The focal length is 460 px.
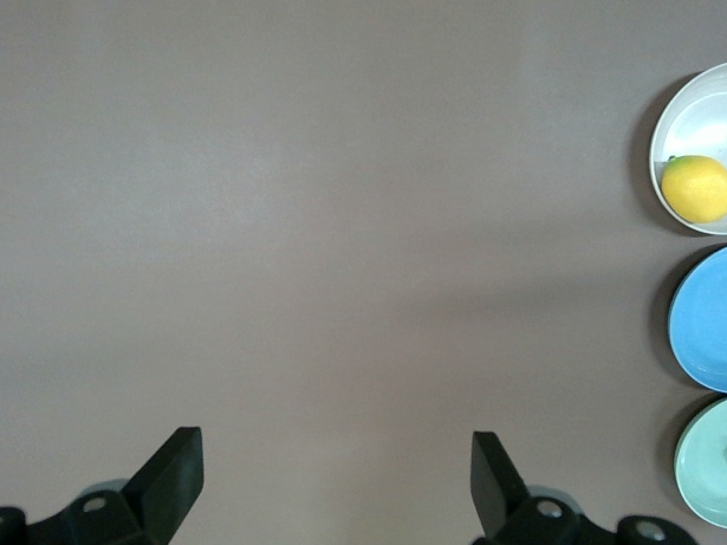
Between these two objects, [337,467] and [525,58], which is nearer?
[525,58]

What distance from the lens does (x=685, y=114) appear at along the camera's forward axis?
0.55 meters

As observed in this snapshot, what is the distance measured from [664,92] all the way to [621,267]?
0.708 feet

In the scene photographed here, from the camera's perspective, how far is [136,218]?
0.56m

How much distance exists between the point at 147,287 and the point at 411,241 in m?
0.34

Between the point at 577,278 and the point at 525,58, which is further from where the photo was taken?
the point at 577,278

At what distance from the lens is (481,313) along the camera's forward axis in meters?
0.58

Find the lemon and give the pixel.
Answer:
[698, 188]

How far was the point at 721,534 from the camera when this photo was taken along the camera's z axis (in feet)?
2.06

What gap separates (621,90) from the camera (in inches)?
21.58

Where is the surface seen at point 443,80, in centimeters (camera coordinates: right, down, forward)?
(9.5, -22.7, 54.5)

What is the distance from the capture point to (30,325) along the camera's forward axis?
58.1 cm

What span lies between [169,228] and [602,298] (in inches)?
21.76

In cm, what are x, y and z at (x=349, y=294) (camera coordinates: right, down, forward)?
(-1.8, 2.9, 57.9)

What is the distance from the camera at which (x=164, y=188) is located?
55.9 cm

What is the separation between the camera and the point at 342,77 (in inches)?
21.39

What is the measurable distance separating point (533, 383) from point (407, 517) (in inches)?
9.94

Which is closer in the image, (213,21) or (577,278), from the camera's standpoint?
(213,21)
